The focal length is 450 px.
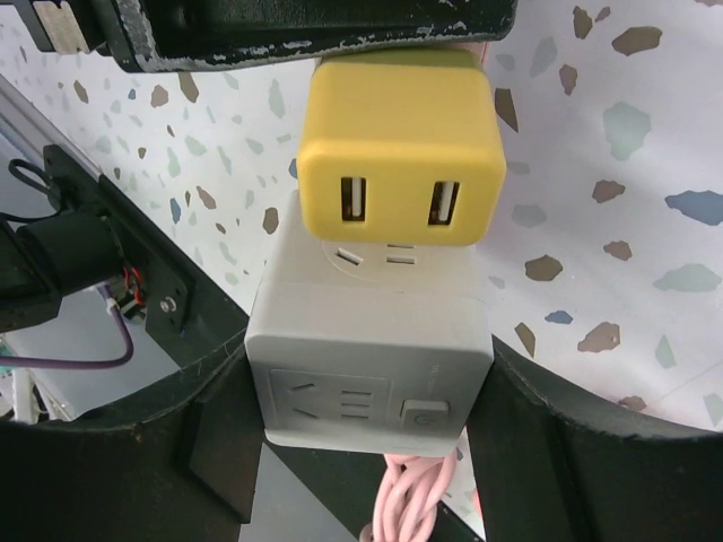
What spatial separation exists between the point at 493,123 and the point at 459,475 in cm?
24.8

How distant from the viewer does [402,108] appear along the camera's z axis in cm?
8.7

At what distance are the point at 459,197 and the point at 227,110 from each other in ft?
0.729

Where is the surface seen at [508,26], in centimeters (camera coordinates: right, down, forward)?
(3.1, -5.6, 9.9)

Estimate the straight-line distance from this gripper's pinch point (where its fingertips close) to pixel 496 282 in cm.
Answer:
8.8

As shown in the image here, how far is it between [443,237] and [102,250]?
13.86 inches

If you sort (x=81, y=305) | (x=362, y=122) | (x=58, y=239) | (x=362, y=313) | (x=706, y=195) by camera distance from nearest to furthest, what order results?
1. (x=362, y=122)
2. (x=362, y=313)
3. (x=706, y=195)
4. (x=58, y=239)
5. (x=81, y=305)

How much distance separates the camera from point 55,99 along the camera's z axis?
1.220ft

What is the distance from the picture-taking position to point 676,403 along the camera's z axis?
18.6 cm

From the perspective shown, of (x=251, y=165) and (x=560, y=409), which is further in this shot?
(x=251, y=165)

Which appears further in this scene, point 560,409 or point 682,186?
point 682,186

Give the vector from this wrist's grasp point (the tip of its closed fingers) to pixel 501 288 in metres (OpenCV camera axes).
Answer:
(0.063, -0.013, 0.061)

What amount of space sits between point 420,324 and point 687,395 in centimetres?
14.8

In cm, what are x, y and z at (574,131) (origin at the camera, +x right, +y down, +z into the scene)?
(7.7, -5.5, 16.7)

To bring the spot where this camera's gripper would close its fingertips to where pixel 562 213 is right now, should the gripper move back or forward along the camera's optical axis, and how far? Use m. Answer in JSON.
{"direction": "forward", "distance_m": 0.032}

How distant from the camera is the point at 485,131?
0.084m

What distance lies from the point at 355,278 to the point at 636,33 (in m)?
0.127

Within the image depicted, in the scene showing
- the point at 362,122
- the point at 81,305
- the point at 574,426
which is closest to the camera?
the point at 574,426

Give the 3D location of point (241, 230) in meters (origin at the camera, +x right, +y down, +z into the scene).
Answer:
(-0.088, -0.032, 0.301)

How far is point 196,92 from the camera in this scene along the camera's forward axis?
273 mm

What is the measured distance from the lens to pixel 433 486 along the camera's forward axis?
257 mm

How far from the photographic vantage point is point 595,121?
162 mm

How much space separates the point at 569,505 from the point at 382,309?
0.055 meters

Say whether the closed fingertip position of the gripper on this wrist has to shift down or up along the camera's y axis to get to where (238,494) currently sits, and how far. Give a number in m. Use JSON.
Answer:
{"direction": "down", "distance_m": 0.034}

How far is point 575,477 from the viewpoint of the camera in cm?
6.2

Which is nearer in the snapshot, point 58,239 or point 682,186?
point 682,186

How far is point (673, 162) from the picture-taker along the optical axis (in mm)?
153
